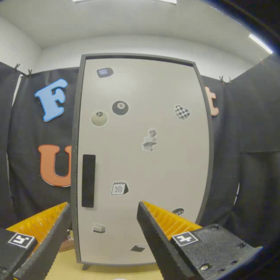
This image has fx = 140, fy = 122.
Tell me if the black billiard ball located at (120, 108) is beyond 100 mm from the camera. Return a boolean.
True
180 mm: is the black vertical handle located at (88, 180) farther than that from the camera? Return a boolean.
True
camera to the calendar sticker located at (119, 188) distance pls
The camera is 339 mm from the calendar sticker located at (119, 188).
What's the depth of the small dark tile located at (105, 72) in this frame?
Estimated at 367 mm.
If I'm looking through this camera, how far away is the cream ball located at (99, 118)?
The depth is 352 mm.
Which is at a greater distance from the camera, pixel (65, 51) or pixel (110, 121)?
Pixel (65, 51) is the more distant one.
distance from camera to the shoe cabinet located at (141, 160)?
351 mm.
